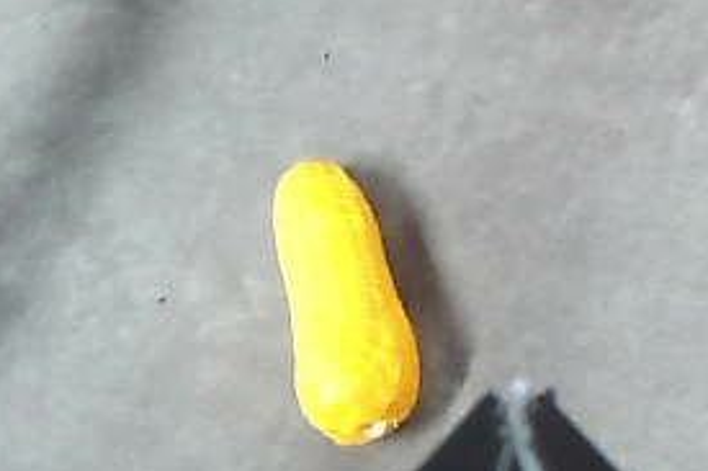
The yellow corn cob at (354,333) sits 42.2 centimetres from the camera.
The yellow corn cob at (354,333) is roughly 4.2 centimetres across.
